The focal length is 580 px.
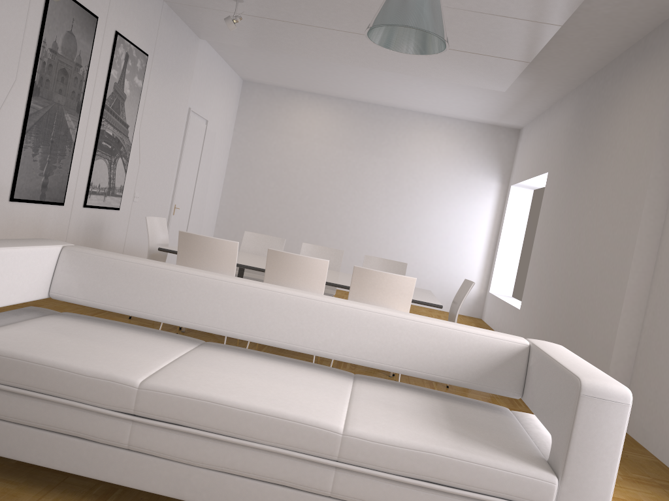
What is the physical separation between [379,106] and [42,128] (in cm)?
686

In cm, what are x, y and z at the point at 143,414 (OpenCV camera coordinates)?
(-68, 63, 208)

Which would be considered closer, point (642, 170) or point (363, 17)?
point (642, 170)

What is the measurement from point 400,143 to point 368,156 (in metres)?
0.64

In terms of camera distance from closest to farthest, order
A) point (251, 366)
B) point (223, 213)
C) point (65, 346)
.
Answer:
1. point (65, 346)
2. point (251, 366)
3. point (223, 213)

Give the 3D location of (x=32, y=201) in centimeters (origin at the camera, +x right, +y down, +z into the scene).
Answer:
(-256, -31, 491)

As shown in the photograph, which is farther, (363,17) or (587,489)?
(363,17)

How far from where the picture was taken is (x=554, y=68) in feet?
22.5

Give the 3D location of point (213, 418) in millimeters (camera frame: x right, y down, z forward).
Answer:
(-427, 638, 2050)

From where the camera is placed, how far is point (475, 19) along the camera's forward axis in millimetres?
5392

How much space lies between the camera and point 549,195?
767cm

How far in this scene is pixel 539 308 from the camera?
279 inches

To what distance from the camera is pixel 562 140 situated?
24.7 feet

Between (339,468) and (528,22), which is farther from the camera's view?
(528,22)

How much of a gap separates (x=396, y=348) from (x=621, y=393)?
3.14 ft

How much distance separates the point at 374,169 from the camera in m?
10.7

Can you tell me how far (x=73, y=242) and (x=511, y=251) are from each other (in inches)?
288

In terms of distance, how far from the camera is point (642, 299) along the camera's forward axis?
15.6ft

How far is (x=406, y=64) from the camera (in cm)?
722

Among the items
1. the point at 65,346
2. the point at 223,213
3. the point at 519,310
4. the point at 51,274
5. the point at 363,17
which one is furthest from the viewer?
the point at 223,213

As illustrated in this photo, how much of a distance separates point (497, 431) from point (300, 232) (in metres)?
8.66

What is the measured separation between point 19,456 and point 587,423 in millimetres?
2028

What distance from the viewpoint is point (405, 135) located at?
10.6m
